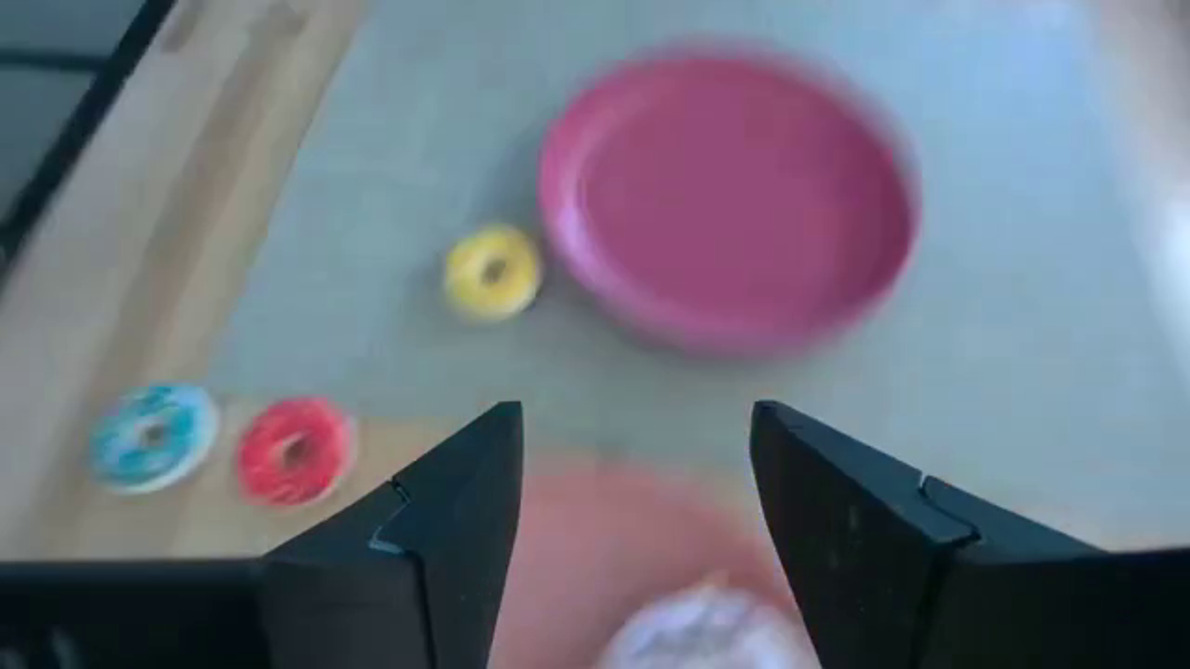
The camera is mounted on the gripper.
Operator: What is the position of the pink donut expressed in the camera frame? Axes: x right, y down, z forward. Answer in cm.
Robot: -12.8, 5.2, 26.1
